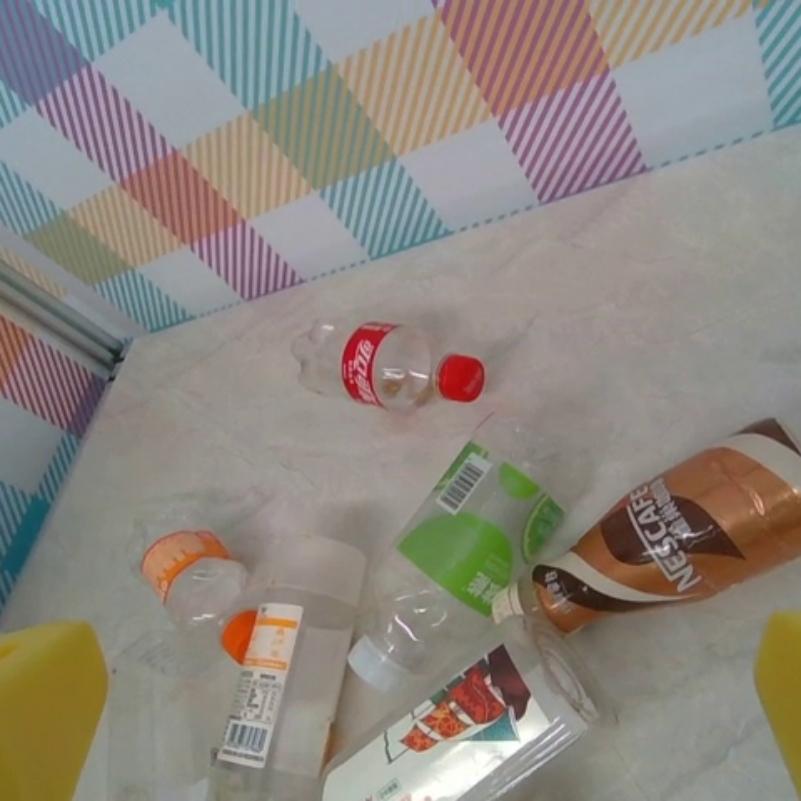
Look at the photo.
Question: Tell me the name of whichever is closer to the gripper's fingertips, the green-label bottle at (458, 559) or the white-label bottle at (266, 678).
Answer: the green-label bottle

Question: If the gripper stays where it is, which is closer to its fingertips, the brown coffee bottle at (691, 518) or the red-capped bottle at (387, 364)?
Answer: the brown coffee bottle

